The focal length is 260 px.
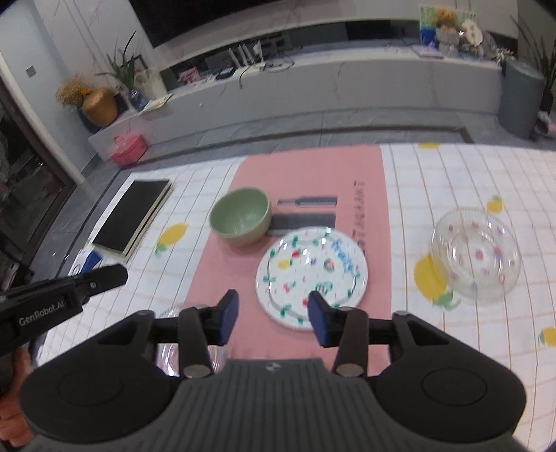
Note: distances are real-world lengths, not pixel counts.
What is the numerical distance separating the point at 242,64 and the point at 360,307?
1.632 metres

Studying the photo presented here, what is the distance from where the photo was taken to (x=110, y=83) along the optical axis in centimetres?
162.6

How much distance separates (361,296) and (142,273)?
0.387m

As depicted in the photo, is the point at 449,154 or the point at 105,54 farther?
the point at 105,54

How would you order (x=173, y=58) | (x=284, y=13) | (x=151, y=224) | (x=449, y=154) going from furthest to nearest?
(x=173, y=58) → (x=284, y=13) → (x=151, y=224) → (x=449, y=154)

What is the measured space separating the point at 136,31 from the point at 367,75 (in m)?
1.616

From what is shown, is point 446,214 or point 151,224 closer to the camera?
point 446,214

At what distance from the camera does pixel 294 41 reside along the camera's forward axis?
4.298ft

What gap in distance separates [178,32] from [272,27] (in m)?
0.602

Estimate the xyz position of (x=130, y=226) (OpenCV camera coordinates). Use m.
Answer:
(-0.315, -0.016, 0.509)

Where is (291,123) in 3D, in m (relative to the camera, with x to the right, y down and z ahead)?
(0.096, -0.634, 1.418)

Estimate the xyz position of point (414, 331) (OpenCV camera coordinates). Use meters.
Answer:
(0.049, 0.034, 0.077)

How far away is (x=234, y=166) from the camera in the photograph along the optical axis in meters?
0.567

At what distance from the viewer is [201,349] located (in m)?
0.065

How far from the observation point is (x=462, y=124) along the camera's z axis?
1.042 metres

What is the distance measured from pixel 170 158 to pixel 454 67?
1.833 meters

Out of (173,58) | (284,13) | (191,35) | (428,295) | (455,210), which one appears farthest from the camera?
(173,58)

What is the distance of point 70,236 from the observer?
1.509 m

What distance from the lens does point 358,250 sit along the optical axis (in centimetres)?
34.0

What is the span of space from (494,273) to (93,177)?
273.2cm

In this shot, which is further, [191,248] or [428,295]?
[191,248]

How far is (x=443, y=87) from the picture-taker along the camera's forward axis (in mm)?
1046

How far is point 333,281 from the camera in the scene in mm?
332
